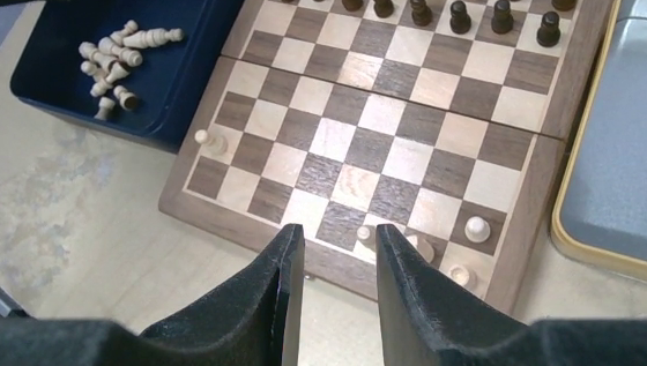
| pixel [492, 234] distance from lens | 0.326 m |
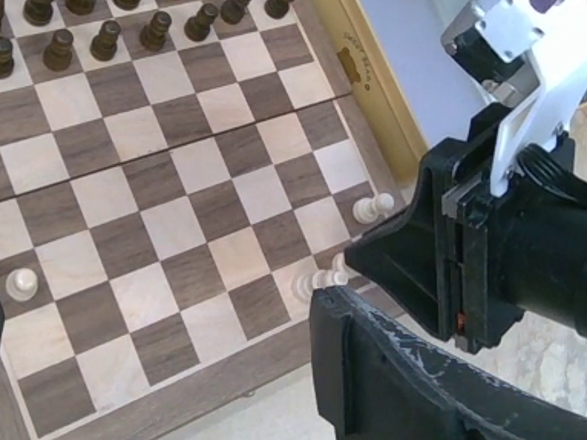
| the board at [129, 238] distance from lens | 0.353 m |
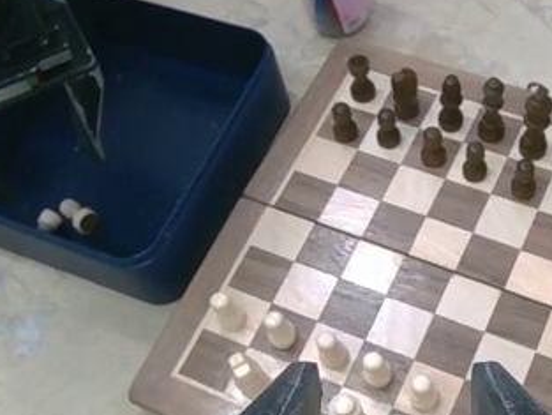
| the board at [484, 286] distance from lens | 0.431 m |
